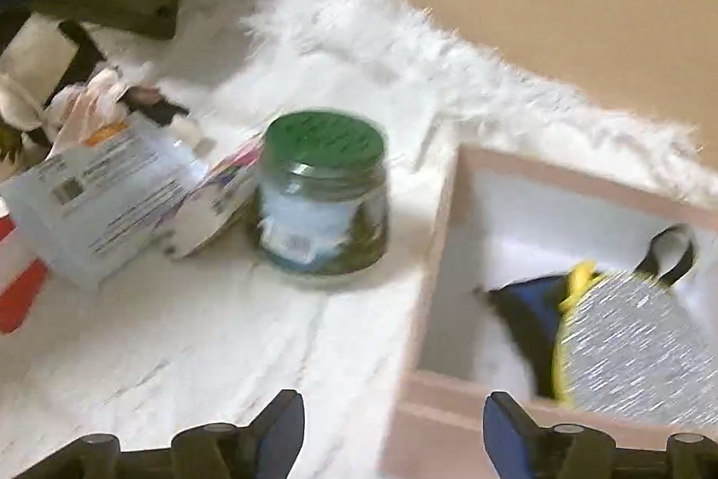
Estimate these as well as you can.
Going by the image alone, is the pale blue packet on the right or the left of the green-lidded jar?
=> left
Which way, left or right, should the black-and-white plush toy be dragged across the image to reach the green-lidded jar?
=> right
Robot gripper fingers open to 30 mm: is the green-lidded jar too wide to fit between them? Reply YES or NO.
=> YES
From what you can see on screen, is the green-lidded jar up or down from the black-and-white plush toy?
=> down
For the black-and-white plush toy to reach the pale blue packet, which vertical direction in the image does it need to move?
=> down
